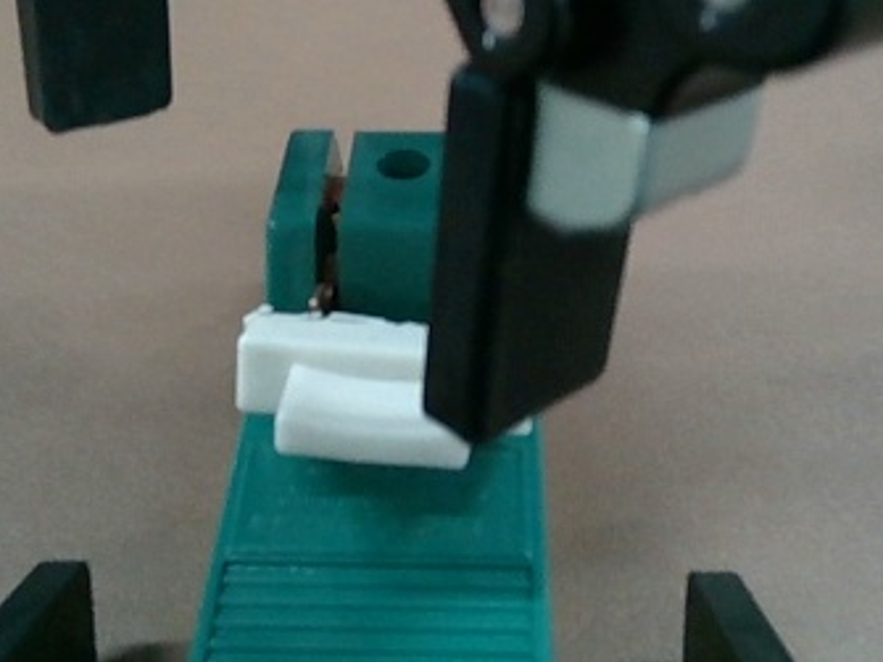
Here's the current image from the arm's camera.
Aiming the tool tip at the white slider seen at (357, 394) without moving forward requires 0 inches left and 2 inches up.
From the end effector fingertips to the switch seen at (372, 615) it is 2 inches.
